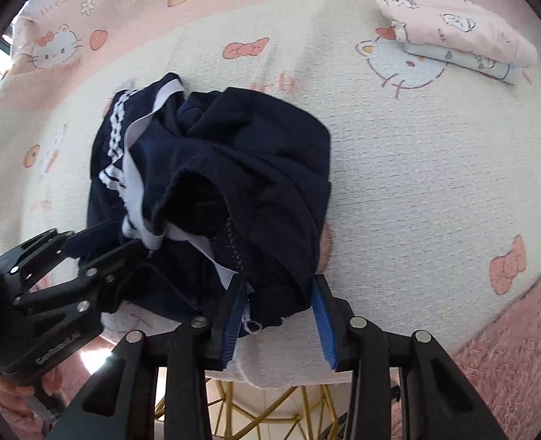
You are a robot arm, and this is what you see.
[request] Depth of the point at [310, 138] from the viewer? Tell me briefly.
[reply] About 4.9 in from the camera.
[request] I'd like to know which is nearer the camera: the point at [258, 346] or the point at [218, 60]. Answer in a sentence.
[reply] The point at [258, 346] is in front.
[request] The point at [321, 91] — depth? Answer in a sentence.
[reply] That's 6.2 in.
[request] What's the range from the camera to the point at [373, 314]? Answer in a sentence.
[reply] Its depth is about 5.0 in.
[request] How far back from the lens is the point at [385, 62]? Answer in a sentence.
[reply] The camera is 5.8 in from the point at [385, 62].
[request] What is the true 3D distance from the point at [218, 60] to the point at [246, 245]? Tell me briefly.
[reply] Somewhere around 8.4 in.
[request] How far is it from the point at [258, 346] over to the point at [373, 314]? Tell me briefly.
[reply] About 3.4 in.
